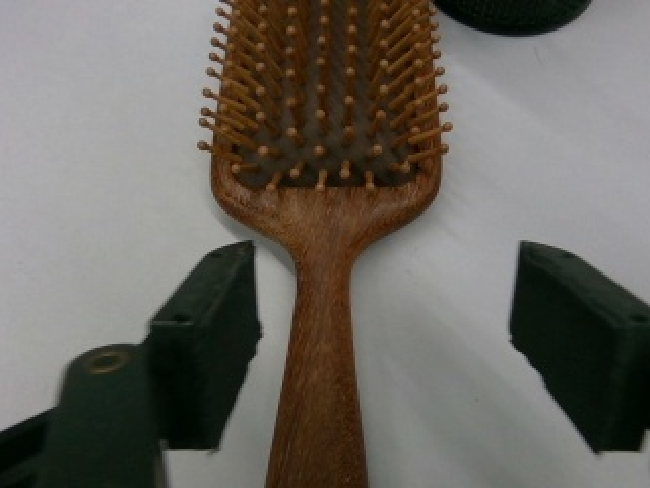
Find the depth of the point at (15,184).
roughly 18.0 cm

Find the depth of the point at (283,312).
roughly 15.5 cm

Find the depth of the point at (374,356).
roughly 14.6 cm

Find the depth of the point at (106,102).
roughly 19.3 cm

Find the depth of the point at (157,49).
roughly 20.2 cm

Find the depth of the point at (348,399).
roughly 12.7 cm

